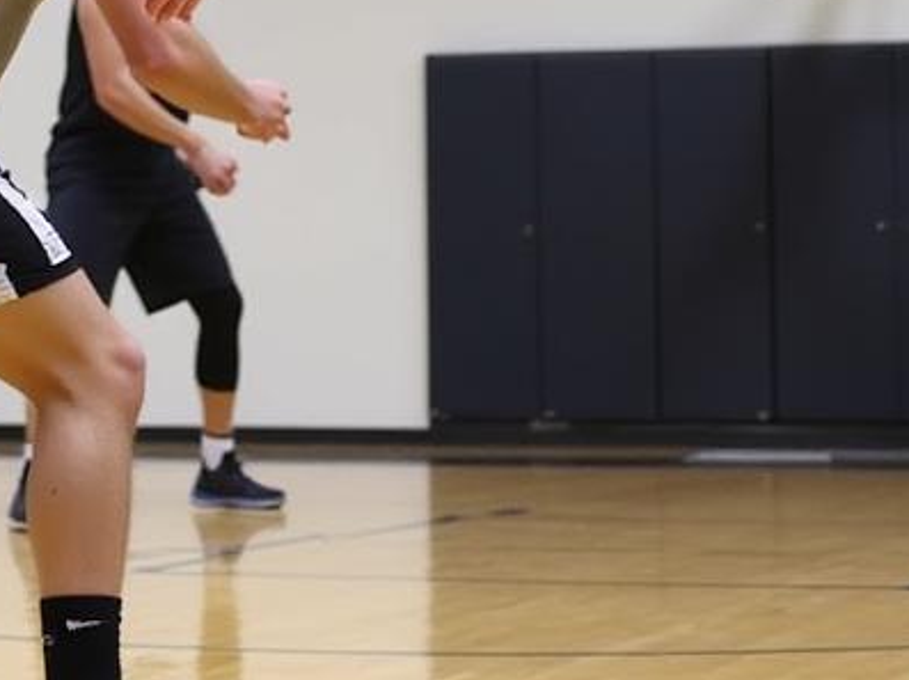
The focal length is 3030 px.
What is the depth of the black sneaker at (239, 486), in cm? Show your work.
Edge pixels: (191, 493), (285, 494)
Physical span across the view ≈ 34.3 cm
Apparent span = sqrt((285 - 191)^2 + (494 - 493)^2) = 94 px
Distance = focal length * physical span / apparent span = 3030 * 34.3 / 94 = 1105.6 cm
